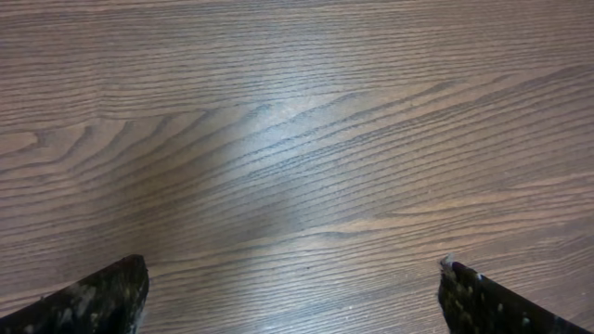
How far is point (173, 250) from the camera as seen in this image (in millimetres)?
258

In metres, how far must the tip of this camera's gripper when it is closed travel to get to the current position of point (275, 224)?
0.182

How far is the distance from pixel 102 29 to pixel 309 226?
242 millimetres

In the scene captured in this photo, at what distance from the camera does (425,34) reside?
29.8 cm

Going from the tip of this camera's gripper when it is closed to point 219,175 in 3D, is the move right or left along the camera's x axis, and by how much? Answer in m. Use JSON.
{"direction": "left", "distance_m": 0.068}

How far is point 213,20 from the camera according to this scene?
25.9cm

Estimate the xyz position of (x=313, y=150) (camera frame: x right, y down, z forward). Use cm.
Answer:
(1.4, -1.6, 28.0)

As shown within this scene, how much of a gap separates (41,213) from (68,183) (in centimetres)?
3.1

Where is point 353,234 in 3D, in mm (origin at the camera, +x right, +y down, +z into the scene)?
(53, 64, 290)

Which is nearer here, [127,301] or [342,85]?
[127,301]

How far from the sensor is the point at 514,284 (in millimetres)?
329

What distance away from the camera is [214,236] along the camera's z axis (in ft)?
0.869

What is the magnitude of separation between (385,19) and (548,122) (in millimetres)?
218

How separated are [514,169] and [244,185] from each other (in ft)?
0.946

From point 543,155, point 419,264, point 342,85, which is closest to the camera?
point 342,85

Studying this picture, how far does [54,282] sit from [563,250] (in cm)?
51.0

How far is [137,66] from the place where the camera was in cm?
24.8

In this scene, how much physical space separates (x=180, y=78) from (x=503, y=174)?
33.8cm

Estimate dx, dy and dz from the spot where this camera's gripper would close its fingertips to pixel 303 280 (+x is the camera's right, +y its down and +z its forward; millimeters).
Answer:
(7, 72, 187)

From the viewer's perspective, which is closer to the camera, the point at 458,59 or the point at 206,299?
the point at 206,299

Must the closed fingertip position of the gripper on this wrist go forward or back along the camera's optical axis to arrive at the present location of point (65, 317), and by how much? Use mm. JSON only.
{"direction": "back", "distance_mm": 33}

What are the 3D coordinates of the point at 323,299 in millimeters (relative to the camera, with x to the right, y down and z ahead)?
(24, 125, 286)

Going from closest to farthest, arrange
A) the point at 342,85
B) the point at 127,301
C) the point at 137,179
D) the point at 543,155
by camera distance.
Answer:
the point at 127,301, the point at 137,179, the point at 342,85, the point at 543,155

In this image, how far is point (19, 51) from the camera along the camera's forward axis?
23.2 cm

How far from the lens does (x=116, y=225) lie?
0.249m

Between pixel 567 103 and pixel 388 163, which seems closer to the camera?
pixel 388 163

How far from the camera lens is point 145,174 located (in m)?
0.252
